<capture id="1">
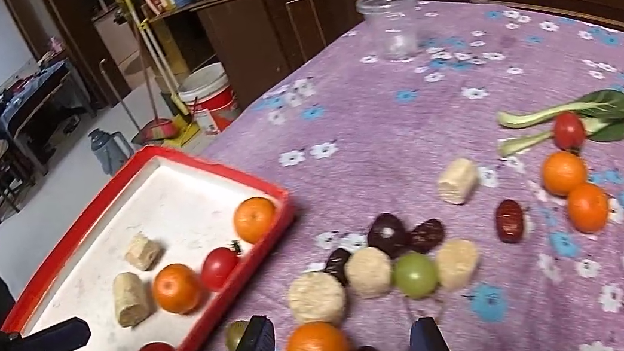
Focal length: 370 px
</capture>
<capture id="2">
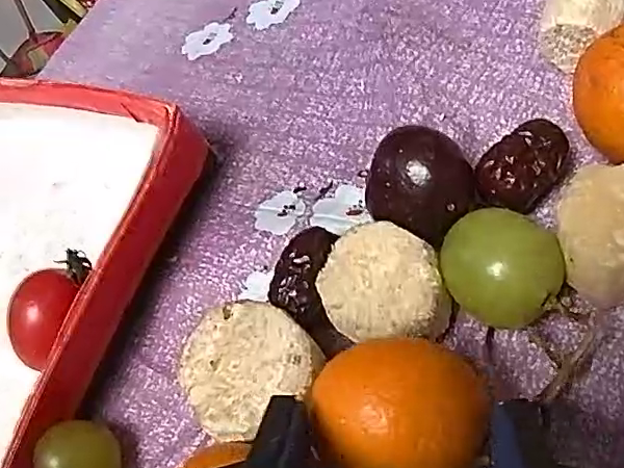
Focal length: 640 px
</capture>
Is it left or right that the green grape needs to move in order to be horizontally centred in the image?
left
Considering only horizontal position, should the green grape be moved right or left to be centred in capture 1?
left
